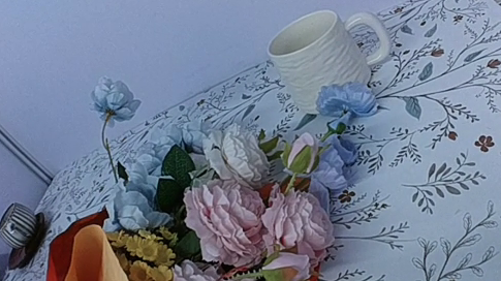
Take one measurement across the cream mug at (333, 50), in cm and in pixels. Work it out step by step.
Actual span ≈ 12.8 cm
Edge pixels: (282, 81), (381, 22)
Span in pixels = √((381 - 282)² + (81 - 22)²) = 115 px
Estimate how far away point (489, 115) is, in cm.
27.6
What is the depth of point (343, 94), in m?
0.35
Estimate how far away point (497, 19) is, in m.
0.35
